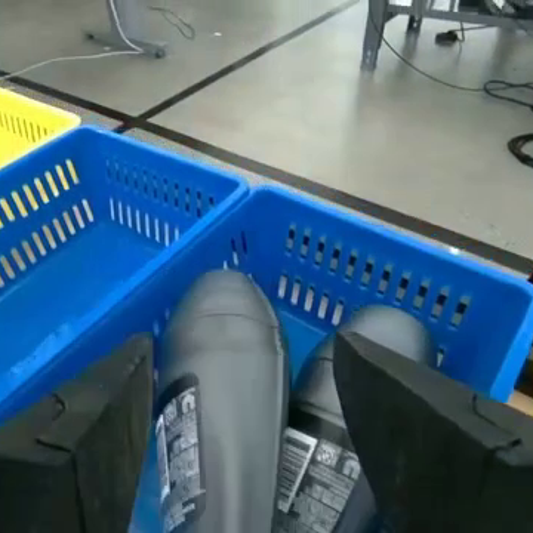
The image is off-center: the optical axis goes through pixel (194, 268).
Report the 3D vector pointing from the gripper's fingertips to the dark grey oblong bottle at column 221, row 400. Axes: x right, y down, z forward. Units: inches.
(-0.1, 0.7, 0.7)
